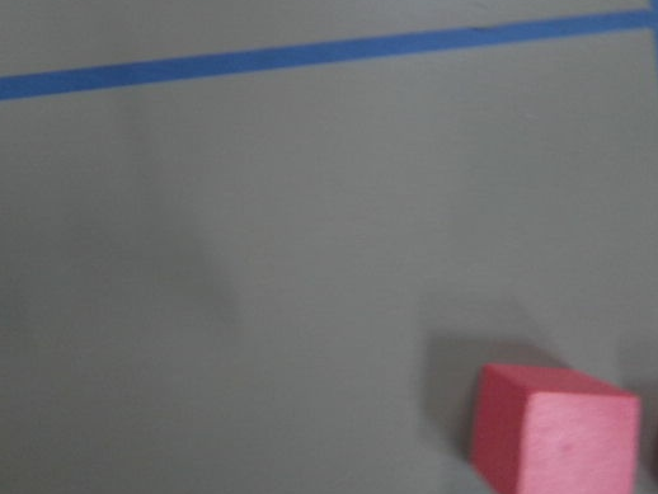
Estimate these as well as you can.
For this image, determine the depth of the spot at (178, 445).
[A] 26.8 cm
[B] 16.4 cm
A
Estimate how far the spot at (654, 467) lies from the spot at (222, 361) in the physical scene.
[A] 31.8 cm
[B] 22.5 cm
[C] 11.3 cm
[D] 16.0 cm
B
Distance, the spot at (529, 144) to the spot at (61, 142)?
[A] 47.5 cm
[B] 21.9 cm
B
Which is the more distant of the spot at (61, 142) and the spot at (654, 467)?
[A] the spot at (61, 142)
[B] the spot at (654, 467)
B
